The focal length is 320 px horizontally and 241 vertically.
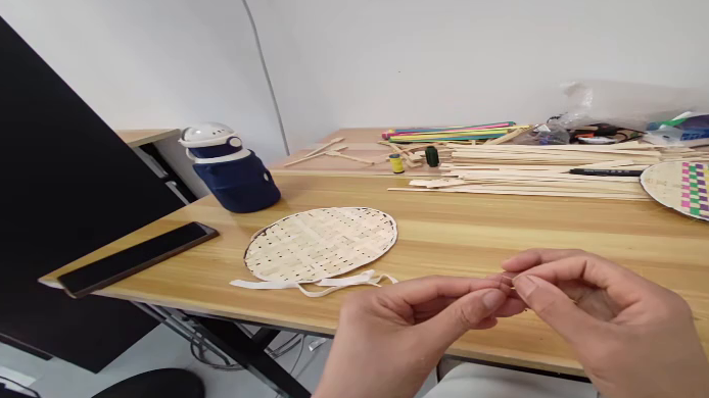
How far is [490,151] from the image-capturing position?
57.5 centimetres

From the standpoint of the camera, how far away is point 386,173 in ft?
2.219

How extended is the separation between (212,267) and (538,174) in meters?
0.514

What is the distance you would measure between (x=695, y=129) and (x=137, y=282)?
38.31 inches

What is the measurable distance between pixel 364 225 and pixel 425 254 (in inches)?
5.17

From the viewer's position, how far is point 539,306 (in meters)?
0.141

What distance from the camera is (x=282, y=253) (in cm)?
46.7

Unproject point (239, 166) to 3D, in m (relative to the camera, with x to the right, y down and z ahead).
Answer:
(-0.168, -0.066, 0.577)

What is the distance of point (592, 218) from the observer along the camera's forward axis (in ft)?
1.203

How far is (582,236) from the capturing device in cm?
34.2

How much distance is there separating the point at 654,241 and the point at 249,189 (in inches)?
23.55

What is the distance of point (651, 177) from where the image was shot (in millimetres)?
393

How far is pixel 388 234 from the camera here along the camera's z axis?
0.455 metres

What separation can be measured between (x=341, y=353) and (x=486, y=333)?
0.533 ft

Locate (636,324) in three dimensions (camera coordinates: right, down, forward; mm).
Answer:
(125, 76, 116)

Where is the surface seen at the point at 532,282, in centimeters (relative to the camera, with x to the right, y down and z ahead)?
(9.4, 6.0, 15.3)

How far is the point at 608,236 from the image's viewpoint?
33.0 centimetres
